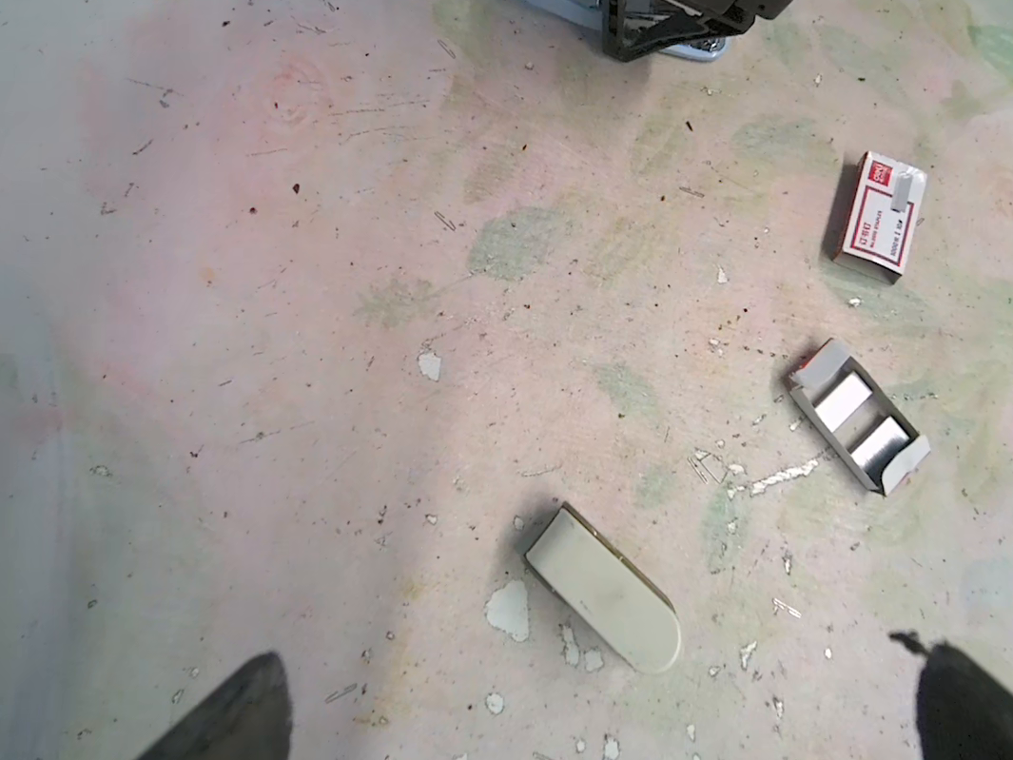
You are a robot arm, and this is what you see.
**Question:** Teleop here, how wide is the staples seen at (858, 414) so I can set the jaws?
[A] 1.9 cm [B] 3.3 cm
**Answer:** B

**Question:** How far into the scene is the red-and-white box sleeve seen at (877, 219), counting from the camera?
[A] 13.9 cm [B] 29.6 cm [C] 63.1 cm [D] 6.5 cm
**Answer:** B

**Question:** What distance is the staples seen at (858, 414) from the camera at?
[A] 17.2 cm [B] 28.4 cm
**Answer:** B

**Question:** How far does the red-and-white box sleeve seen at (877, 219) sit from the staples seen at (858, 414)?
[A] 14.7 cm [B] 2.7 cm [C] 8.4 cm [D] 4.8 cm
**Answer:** C

